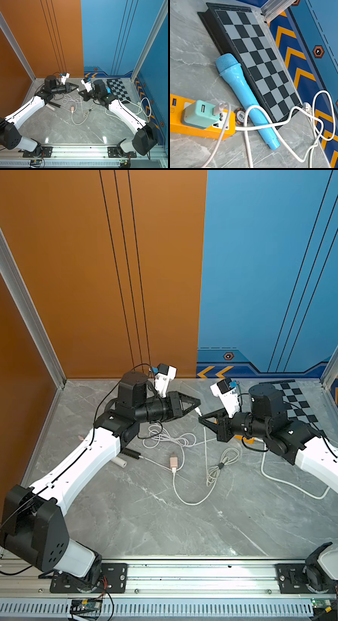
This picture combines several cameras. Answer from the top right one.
(1) Depth check: which is nearer the camera, the mint charger @ 199,114 or pixel 320,52?
Solution: mint charger @ 199,114
(2) If you stretched a string from the mint charger @ 199,114 straight to pixel 258,165, how long would it be, in cm? Digits only.
Solution: 20
(3) Looking at this photo, would you say pixel 235,7 is nearer to the camera than pixel 207,85? Reply YES or NO.
Solution: NO.
(4) Pixel 258,165 nearer to the lens than pixel 302,138? Reply YES or NO.
Solution: YES.
